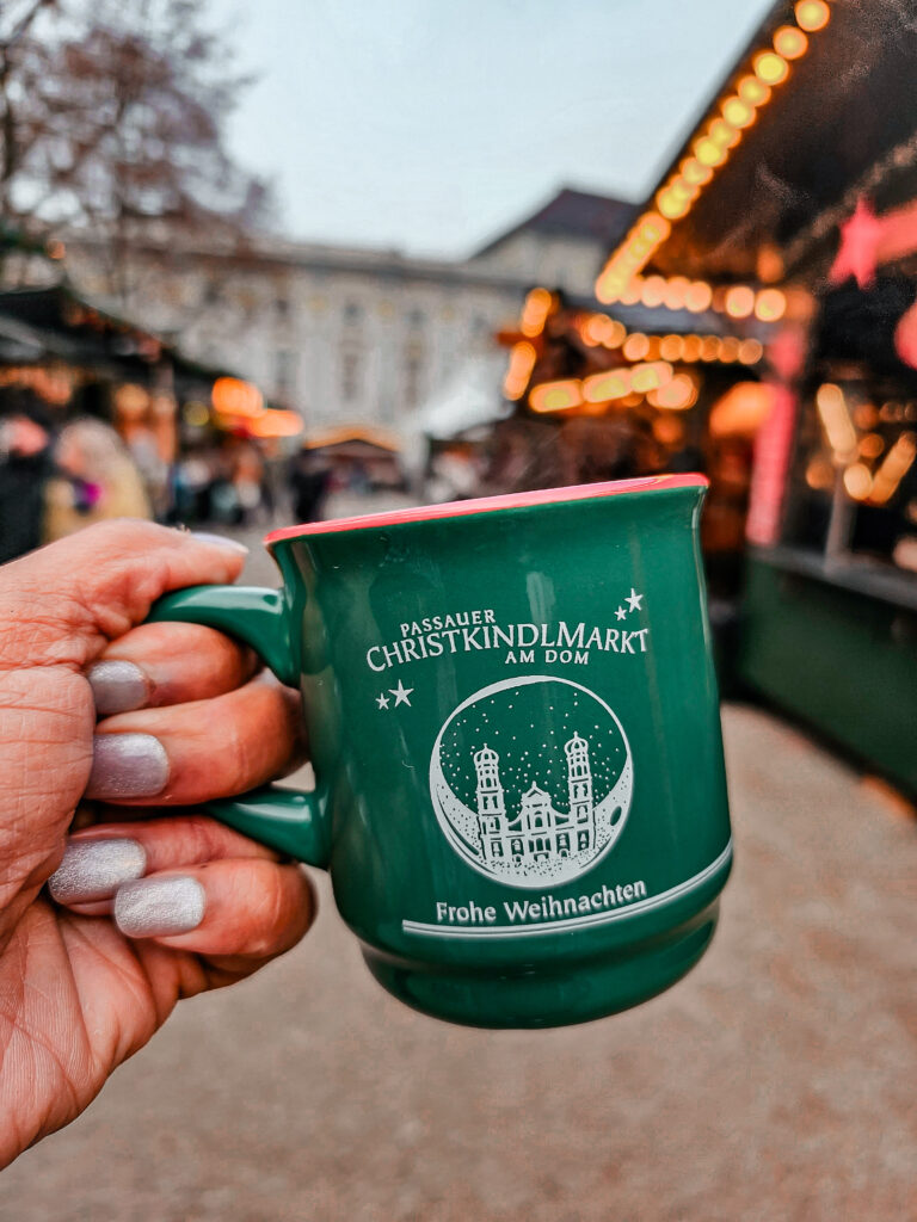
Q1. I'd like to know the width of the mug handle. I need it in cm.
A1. 3.2

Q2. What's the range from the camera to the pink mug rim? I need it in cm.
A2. 17.8

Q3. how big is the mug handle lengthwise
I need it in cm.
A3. 6.0

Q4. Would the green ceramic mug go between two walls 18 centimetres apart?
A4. yes

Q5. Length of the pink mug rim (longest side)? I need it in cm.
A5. 7.5

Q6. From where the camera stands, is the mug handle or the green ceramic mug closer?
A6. green ceramic mug

